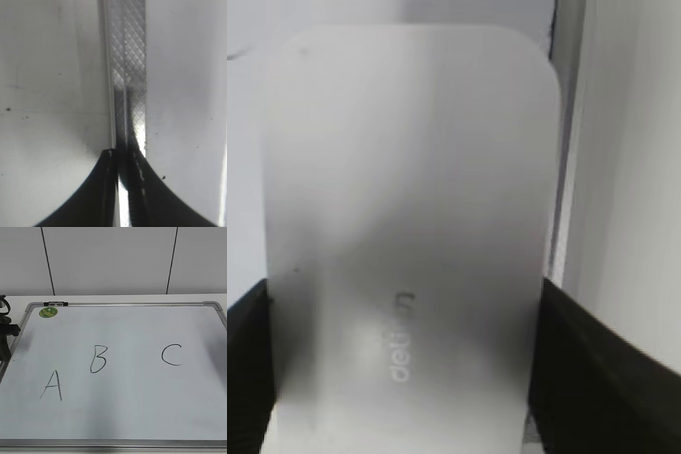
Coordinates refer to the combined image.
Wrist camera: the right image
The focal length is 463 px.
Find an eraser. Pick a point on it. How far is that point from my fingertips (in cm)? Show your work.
Where the fingertips would meet: pixel (400, 307), depth ≈ 12.1 cm
Eraser: pixel (408, 235), depth ≈ 10.5 cm
Forward = object depth − fingertip depth = 10.5 − 12.1 = -1.6 cm
Right of the fingertips ≈ 0.2 cm
Down from the fingertips ≈ -2.0 cm
Distance = √(forward² + right² + down²) = √((-1.6)² + 0.2² + (-2.0)²) = 2.6 cm
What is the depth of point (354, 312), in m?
0.109
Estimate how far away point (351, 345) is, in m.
0.112
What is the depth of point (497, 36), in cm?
9.4
